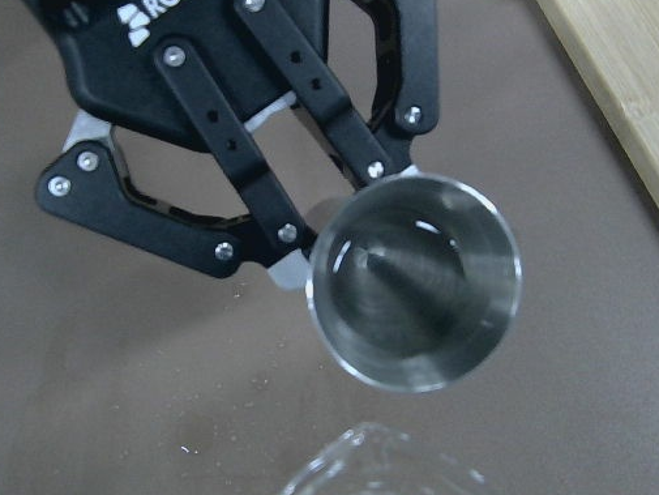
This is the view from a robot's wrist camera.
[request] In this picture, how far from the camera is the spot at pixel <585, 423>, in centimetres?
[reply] 32.4
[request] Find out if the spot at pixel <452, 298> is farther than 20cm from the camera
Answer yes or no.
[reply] no
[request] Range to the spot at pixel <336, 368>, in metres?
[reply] 0.332
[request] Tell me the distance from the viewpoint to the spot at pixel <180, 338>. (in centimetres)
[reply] 33.7
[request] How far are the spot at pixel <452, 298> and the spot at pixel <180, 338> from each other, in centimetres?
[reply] 22.4
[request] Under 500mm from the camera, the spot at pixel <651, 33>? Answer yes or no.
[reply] yes
